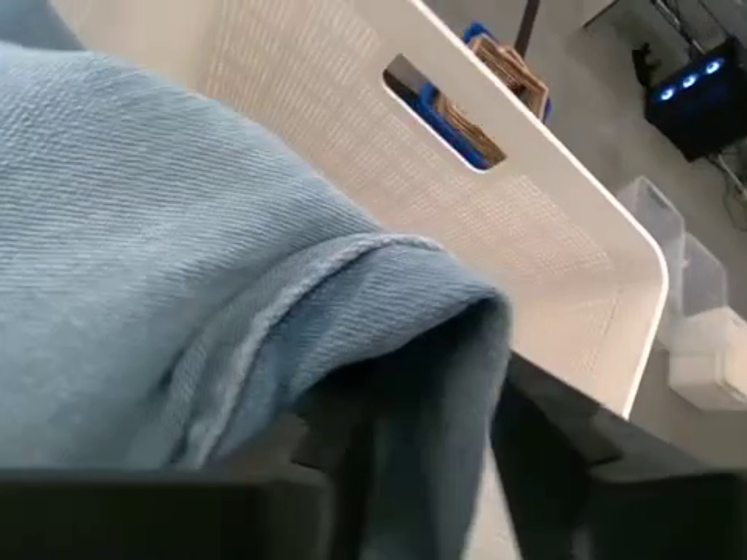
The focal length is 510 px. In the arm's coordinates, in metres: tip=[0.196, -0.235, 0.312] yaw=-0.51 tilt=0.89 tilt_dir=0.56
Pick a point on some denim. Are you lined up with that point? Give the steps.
Denim: at (408, 336)
Going straight down, the gripper lands at: (425, 369)
Error right in the picture ≈ -0.019 m
Error up in the picture ≈ -0.001 m
Picture right, in the arm's axes = (cos(yaw), sin(yaw)) = (cos(-0.51), sin(-0.51)) = (0.873, -0.488)
Picture up, in the arm's axes = (-sin(yaw), cos(yaw)) = (0.488, 0.873)
Move = error right * picture right + error up * picture up = -0.019 * (0.873, -0.488) + (-0.001) * (0.488, 0.873) = (-0.017, 0.008) m
Target = tip + move = (0.196, -0.235) + (-0.017, 0.008) = (0.179, -0.227) m
Length of the move = sqrt((-0.017)^2 + 0.008^2) = 0.019 m
Lined up (within 0.02 m)? 0.019 < 0.02, so yes
